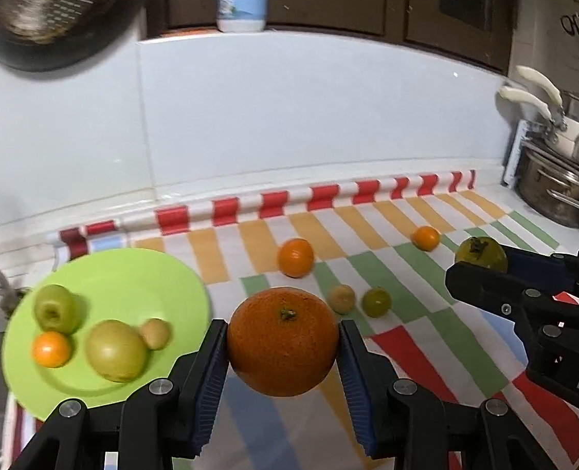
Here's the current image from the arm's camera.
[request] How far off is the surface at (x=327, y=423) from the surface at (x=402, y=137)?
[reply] Looks like 435 millimeters.
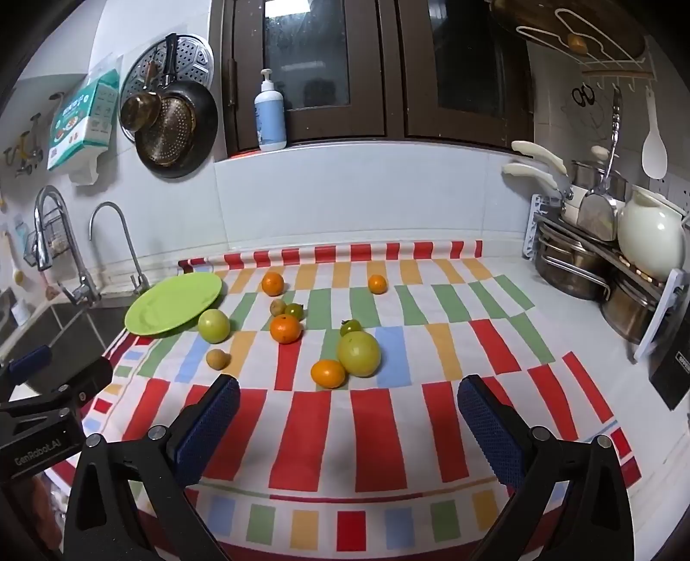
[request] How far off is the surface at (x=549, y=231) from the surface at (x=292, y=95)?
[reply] Looks like 629 millimeters.
